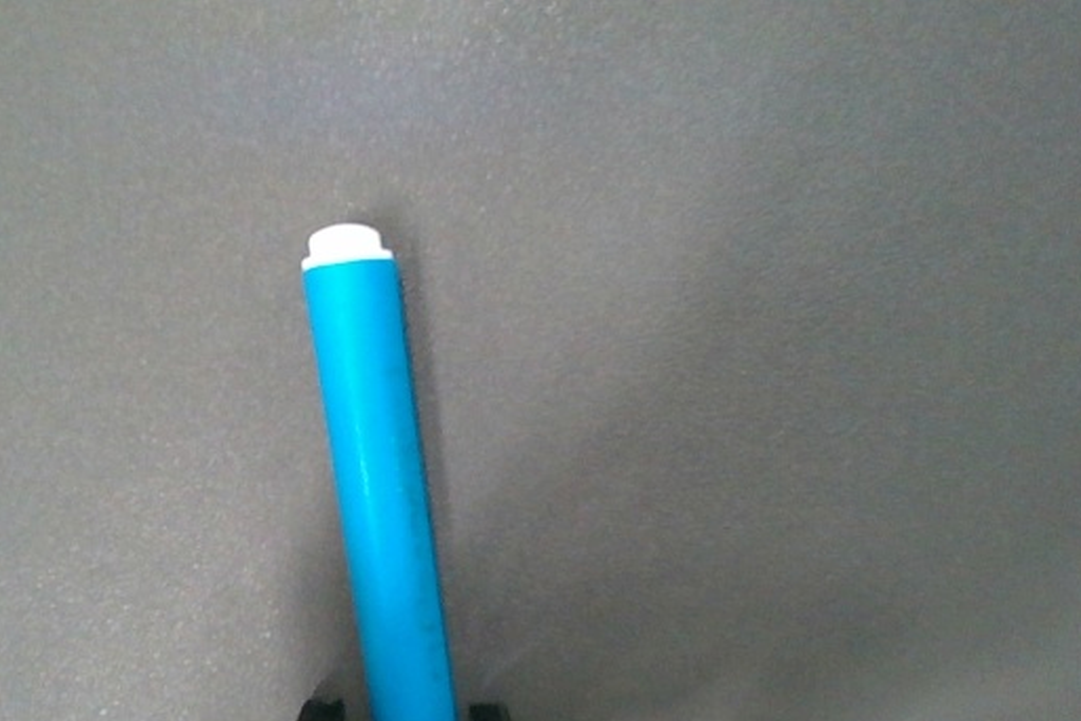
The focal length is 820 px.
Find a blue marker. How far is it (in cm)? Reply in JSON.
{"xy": [355, 300], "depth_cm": 13.1}
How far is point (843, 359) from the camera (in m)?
0.143
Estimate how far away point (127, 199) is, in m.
0.144
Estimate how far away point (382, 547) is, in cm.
13.8
